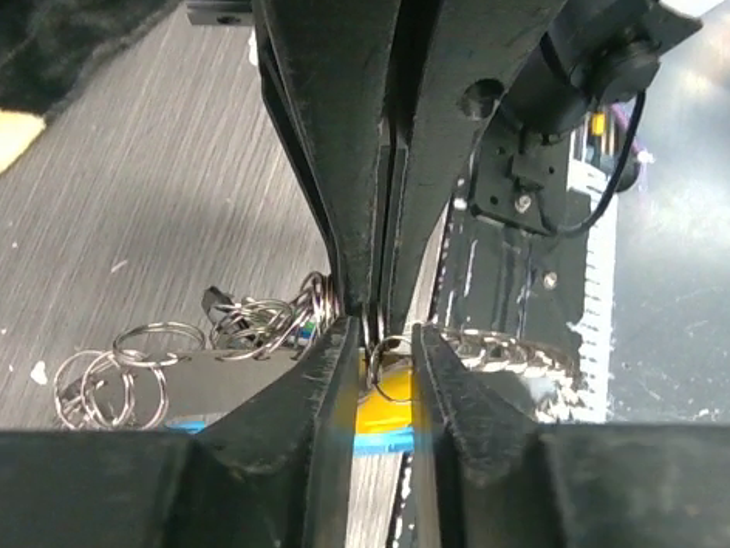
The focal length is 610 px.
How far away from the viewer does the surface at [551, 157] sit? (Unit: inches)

16.8 inches

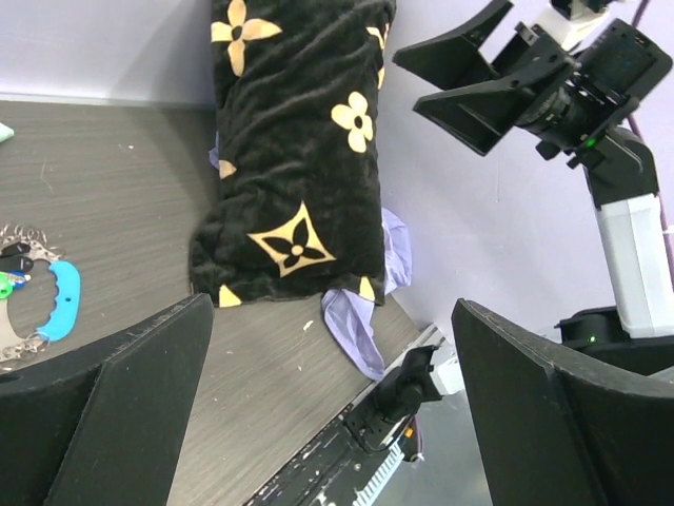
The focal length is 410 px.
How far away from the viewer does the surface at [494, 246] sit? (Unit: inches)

34.5 inches

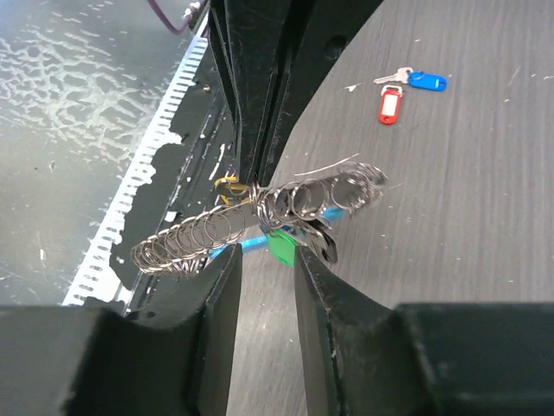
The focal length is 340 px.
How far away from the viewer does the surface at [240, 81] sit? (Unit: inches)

4.9 inches

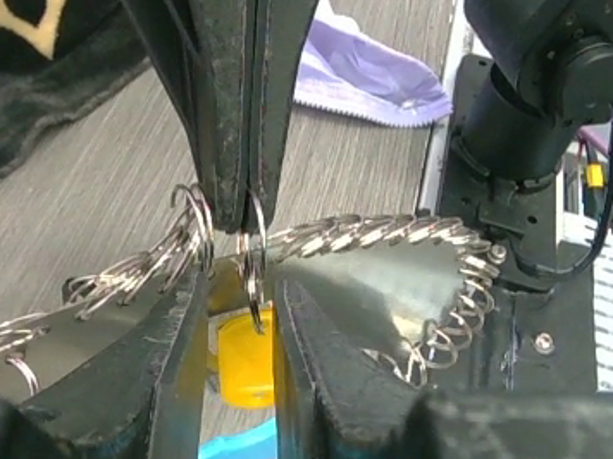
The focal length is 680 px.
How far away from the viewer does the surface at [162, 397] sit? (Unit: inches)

3.2 inches

